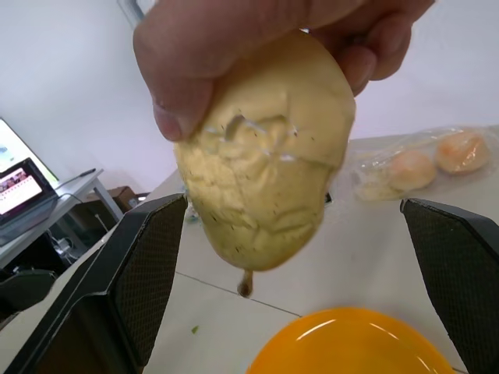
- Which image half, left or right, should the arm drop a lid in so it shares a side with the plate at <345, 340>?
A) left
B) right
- B) right
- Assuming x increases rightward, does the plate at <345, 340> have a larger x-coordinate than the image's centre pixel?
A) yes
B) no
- A) yes
